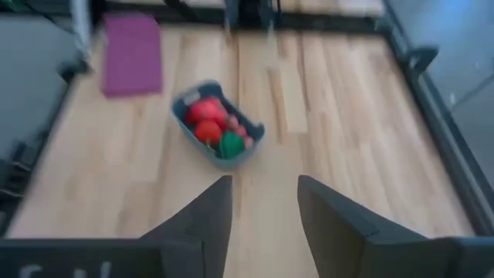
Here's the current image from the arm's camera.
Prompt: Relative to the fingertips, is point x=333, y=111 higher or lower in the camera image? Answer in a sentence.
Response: Point x=333, y=111 is higher in the camera image.

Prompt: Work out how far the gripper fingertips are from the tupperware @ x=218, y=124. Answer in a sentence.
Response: From the fingertips, the distance to the tupperware @ x=218, y=124 comes to 331 millimetres.

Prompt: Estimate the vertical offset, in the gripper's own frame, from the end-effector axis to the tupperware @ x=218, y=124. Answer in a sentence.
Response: The TCP, moving up or down in the gripper's frame to center on the tupperware @ x=218, y=124, needs to go 69 millimetres down.

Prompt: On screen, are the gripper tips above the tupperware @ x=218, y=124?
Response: No.

